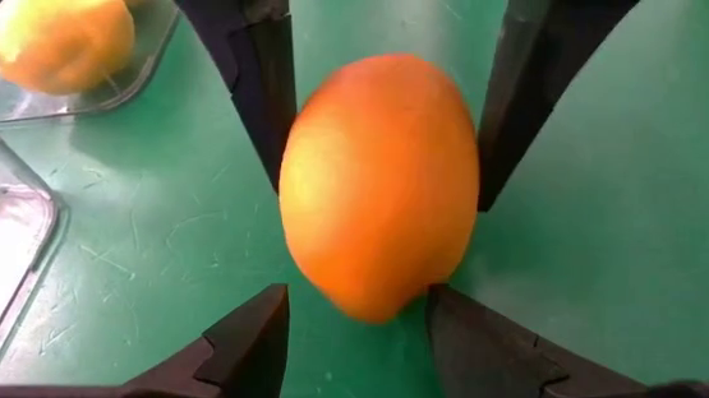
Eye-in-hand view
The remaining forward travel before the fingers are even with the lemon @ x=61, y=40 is 121 millimeters.
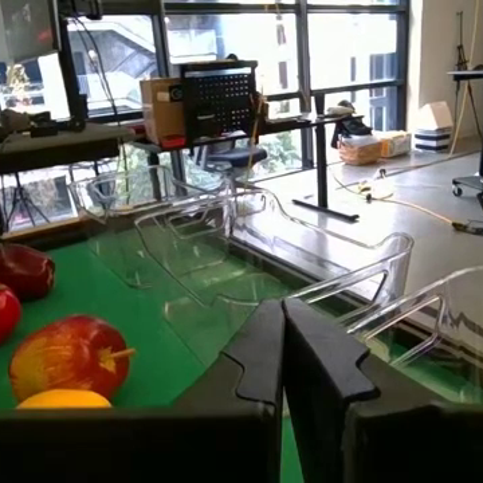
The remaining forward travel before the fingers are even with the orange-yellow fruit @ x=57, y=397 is 129 millimeters.
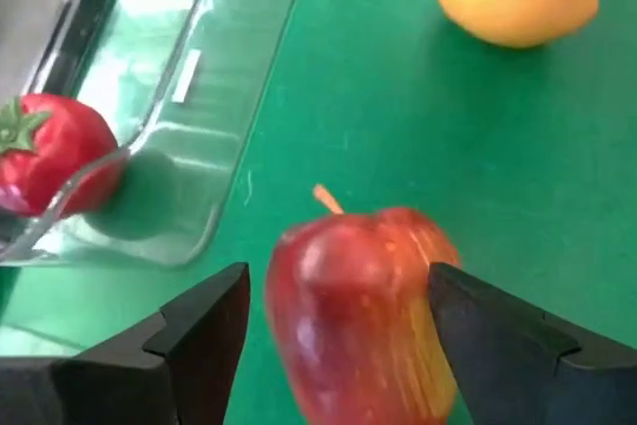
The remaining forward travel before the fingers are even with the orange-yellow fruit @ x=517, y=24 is 90 millimeters.
